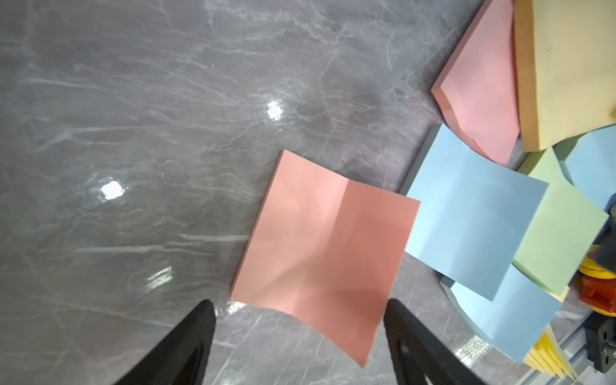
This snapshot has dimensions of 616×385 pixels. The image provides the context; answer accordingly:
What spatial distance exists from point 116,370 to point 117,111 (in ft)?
0.377

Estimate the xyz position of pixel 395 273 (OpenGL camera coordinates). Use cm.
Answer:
(4.3, -3.6, -9.9)

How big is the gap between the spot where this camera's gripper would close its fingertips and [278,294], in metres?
0.024

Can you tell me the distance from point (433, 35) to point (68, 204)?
0.684 feet

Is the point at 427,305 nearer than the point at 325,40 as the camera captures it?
No

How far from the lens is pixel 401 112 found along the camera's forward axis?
132 mm

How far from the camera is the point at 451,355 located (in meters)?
0.065

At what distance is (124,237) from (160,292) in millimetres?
30

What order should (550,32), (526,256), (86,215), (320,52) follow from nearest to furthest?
(86,215), (320,52), (550,32), (526,256)

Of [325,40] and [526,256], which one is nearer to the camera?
[325,40]

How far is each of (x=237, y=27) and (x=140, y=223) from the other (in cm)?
9.7

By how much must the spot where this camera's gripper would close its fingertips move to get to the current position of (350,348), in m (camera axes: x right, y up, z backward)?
(0.023, -0.021, -0.007)

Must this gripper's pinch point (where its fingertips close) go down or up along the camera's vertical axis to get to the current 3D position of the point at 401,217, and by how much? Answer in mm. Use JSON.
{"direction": "up", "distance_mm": 38}

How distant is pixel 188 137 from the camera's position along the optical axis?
0.332ft

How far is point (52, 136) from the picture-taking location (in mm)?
87

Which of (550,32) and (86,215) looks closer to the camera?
(86,215)

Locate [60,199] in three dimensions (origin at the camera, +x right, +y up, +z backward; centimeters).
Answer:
(-10.1, -0.4, -9.0)

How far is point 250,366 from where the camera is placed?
0.125 meters

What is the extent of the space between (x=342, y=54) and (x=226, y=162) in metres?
0.083

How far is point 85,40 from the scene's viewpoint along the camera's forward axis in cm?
8.6

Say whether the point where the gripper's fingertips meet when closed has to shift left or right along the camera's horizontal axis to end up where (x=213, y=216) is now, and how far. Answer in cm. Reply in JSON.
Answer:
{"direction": "left", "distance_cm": 4.4}

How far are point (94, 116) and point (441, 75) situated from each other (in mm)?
177

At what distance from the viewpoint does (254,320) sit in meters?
0.122

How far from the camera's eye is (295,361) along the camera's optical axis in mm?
133

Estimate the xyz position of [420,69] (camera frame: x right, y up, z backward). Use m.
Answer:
(0.074, 0.069, -0.133)

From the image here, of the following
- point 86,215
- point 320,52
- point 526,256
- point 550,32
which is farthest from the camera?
point 526,256

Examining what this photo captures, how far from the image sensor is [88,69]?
0.088 meters
